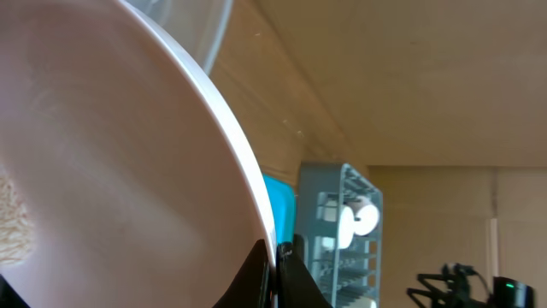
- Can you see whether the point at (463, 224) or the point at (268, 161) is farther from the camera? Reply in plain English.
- My answer is the point at (463, 224).
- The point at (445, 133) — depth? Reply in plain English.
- That's 84.5 centimeters.
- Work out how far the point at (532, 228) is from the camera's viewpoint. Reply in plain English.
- The depth is 95.1 centimeters.
